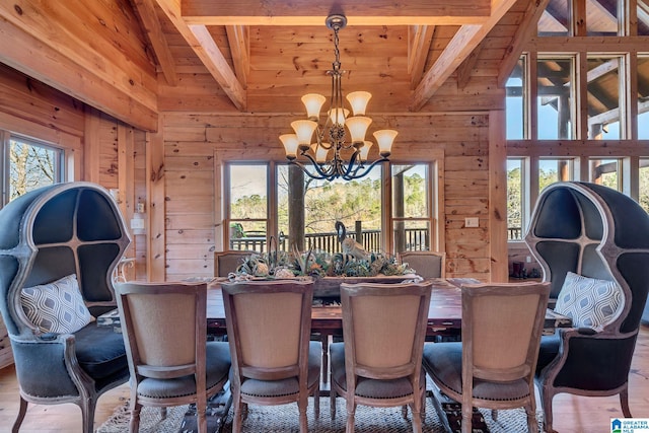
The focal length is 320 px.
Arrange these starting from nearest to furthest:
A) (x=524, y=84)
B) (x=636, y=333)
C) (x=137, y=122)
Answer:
(x=636, y=333), (x=137, y=122), (x=524, y=84)

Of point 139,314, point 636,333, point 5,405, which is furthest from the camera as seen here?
point 5,405

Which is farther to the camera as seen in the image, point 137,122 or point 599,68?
point 599,68

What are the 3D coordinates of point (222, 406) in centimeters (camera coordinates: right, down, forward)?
(-69, 129, 216)

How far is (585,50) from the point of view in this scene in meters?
4.72

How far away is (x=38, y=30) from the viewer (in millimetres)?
2338

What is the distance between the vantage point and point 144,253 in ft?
13.5

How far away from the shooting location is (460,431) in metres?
1.98

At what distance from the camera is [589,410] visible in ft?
7.48

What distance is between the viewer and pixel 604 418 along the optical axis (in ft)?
7.16

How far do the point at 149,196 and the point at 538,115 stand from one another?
18.7 ft

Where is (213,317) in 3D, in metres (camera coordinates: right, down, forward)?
(-0.64, 0.59, 1.85)

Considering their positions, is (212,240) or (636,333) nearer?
(636,333)

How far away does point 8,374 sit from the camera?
2.79m

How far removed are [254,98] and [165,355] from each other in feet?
10.9

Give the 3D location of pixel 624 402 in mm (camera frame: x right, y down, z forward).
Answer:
(1933, 1197, 2051)

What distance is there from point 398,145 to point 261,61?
6.85 ft

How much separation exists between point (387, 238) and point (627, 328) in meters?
2.55

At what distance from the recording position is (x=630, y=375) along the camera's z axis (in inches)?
108

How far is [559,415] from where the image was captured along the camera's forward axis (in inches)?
88.0

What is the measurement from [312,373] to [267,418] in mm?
739

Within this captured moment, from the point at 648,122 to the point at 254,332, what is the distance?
656 centimetres

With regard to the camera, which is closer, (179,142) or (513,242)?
(179,142)
